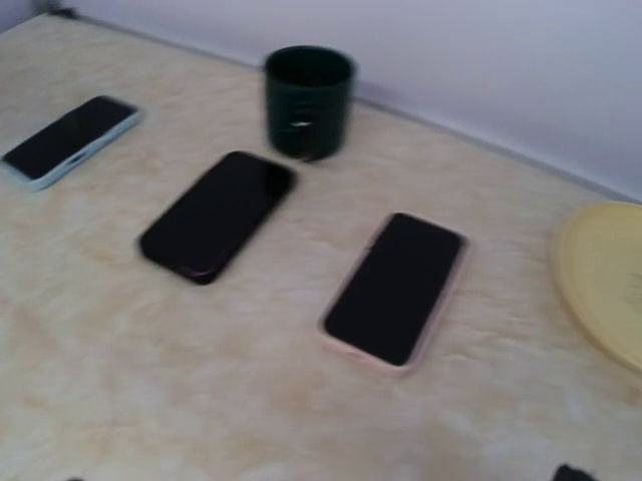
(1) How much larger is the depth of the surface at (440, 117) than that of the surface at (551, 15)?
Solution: Roughly 0.132 m farther from the camera.
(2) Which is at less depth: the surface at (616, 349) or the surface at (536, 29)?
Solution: The nearer one is the surface at (616, 349).
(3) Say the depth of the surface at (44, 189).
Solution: 0.456 m.
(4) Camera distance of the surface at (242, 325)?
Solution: I'd estimate 0.368 m.
